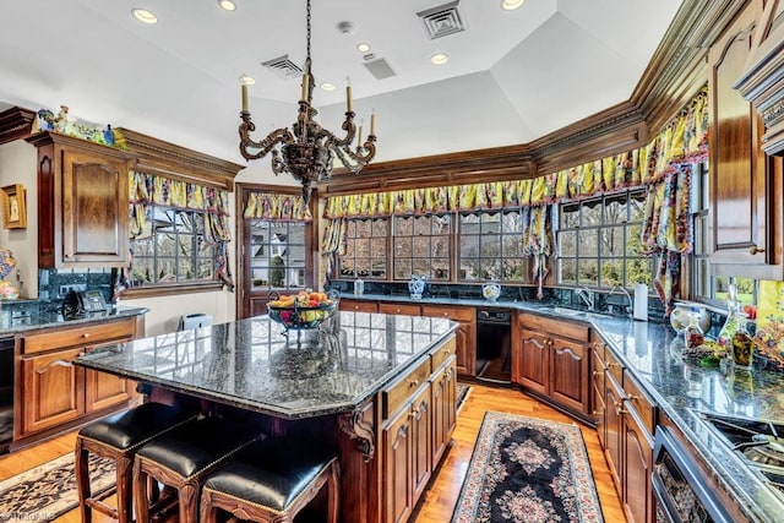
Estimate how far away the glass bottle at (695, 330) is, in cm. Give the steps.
Edge pixels: (693, 312), (693, 349)
True span ≈ 21.0 cm
Apparent span = 349 - 312 = 37 px
Focal length ≈ 350 px
Distance from the camera = focal length * true span / apparent span = 350 * 21.0 / 37 = 198.6 cm
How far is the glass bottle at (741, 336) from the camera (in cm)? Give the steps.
Edge pixels: (739, 311), (744, 368)
True span ≈ 27.9 cm
Apparent span = sqrt((744 - 739)^2 + (368 - 311)^2) = 57 px
Distance from the camera = focal length * true span / apparent span = 350 * 27.9 / 57 = 171.3 cm
